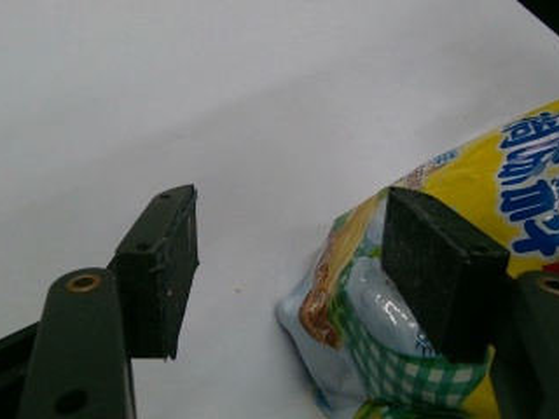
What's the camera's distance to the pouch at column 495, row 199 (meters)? Roughly 0.120 m from the viewpoint.
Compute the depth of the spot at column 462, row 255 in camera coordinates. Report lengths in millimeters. It's about 73 mm away.
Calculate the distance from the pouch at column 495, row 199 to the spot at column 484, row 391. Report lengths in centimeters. Roughly 5.6 cm in a straight line.
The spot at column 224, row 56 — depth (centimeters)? I'd say 26.7 cm.
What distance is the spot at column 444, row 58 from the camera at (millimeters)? 374 mm.
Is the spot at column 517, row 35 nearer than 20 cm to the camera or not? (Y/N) N.
